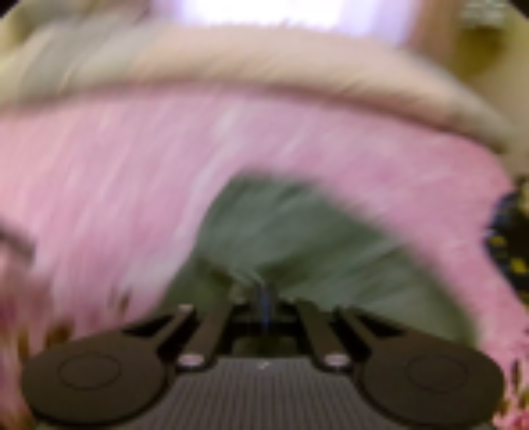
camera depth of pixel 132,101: 0.489 metres
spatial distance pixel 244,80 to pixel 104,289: 0.493 metres
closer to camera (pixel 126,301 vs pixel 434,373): Pixel 434,373
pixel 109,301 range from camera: 0.209 metres
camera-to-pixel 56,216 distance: 0.258 metres
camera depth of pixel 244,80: 0.481 metres
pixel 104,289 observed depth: 0.217 metres
